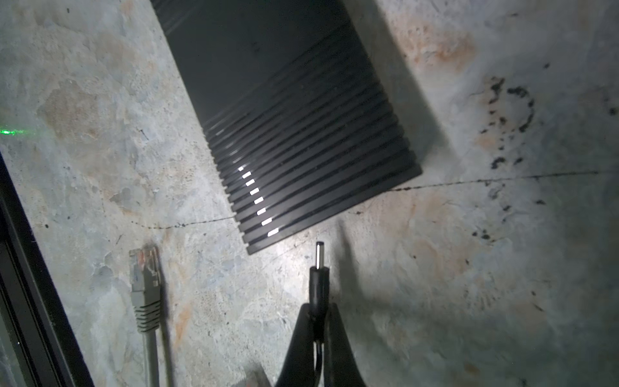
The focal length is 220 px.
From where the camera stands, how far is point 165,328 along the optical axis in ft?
0.429

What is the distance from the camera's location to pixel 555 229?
7.7 cm

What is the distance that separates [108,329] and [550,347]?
237mm

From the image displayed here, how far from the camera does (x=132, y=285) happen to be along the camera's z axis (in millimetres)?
125

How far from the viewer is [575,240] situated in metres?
0.076

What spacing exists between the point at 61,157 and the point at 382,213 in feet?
0.704

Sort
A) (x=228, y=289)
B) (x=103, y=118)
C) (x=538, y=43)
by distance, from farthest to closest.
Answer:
(x=103, y=118) → (x=228, y=289) → (x=538, y=43)

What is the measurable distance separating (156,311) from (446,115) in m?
0.175

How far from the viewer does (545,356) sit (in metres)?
0.080

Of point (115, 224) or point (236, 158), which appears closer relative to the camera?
point (236, 158)

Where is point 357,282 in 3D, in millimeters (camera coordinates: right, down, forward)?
(17, 38, 97)

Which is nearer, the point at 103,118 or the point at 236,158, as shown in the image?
the point at 236,158

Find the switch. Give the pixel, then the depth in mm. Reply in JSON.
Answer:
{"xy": [302, 134], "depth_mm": 77}

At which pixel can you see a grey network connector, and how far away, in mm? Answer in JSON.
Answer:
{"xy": [145, 278], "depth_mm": 123}

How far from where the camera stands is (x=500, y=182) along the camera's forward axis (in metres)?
0.081

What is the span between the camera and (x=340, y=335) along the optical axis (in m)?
0.071

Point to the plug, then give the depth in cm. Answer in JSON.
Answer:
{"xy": [318, 267], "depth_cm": 8.5}

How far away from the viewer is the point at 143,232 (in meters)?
0.132

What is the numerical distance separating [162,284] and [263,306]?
0.223ft

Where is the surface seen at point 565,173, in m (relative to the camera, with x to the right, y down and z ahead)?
(0.086, -0.006, 0.076)
